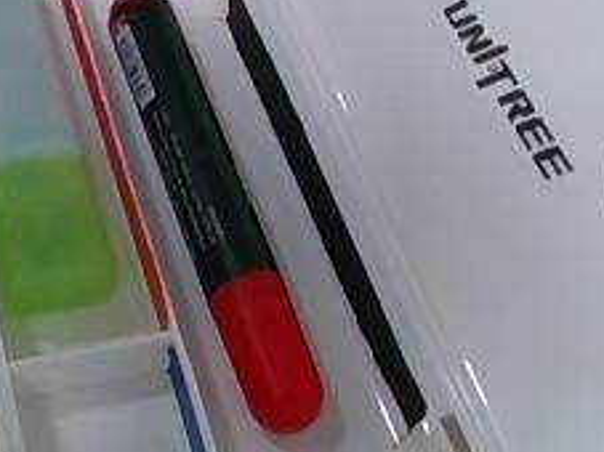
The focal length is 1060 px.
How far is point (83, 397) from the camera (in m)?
0.23
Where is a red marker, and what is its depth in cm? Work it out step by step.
Pixel: (208, 203)
Opposite edges: (183, 225), (249, 198)
Size in pixels = √((249 - 183)² + (225 - 198)²) = 71 px
Actual size ≈ 1.7 cm
Distance from the camera = focal length × actual size / size in pixels = 1060 × 1.7 / 71 = 25.4 cm
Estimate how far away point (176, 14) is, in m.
0.31
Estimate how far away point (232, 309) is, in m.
0.23
